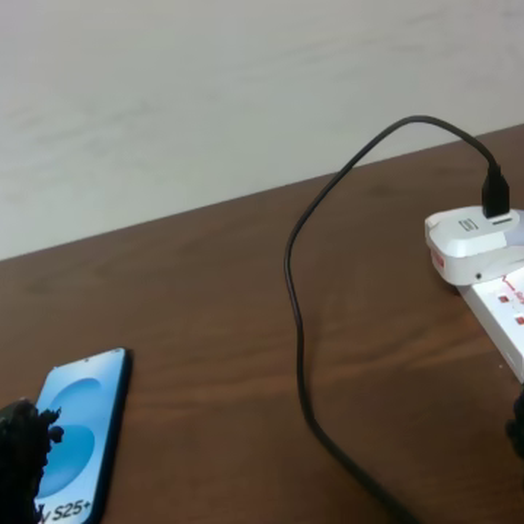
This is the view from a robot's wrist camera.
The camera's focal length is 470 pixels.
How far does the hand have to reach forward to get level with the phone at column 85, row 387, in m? 0.227 m in the pointing direction.
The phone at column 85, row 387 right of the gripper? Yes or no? no
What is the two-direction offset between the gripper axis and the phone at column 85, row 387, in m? You'd move 0.144 m left and 0.178 m down.
